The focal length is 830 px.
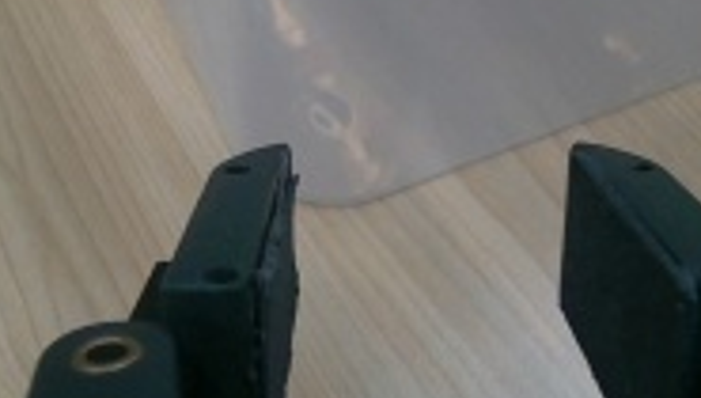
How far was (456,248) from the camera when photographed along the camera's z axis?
0.683 feet

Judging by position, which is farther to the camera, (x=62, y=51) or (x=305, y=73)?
(x=62, y=51)

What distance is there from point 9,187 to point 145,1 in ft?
0.21

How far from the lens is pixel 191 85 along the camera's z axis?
0.714 ft

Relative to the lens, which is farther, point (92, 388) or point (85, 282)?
point (85, 282)

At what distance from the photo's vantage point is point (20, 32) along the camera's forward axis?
0.22m

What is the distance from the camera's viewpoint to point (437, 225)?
0.21 meters

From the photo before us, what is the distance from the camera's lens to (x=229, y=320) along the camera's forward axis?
0.07 m

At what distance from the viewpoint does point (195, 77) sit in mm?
218

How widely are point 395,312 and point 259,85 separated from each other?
63 millimetres

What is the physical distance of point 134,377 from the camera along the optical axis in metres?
0.07

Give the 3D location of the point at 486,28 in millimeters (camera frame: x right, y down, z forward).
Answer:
(29, -37, 175)

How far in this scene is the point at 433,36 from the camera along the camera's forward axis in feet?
0.55

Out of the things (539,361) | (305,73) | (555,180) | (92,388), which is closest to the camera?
(92,388)

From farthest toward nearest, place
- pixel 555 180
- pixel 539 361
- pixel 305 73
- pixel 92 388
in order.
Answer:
pixel 555 180
pixel 539 361
pixel 305 73
pixel 92 388

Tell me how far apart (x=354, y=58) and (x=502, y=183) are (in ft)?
0.23

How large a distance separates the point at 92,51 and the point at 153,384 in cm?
16.9

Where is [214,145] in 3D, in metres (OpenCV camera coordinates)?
(-0.035, -0.014, 0.210)

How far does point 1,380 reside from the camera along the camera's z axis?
0.577 feet

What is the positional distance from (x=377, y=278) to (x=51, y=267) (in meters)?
0.07

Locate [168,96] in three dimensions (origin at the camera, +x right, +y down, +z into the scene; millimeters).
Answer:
(-47, -27, 215)

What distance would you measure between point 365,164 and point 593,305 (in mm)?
108

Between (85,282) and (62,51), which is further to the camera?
(62,51)
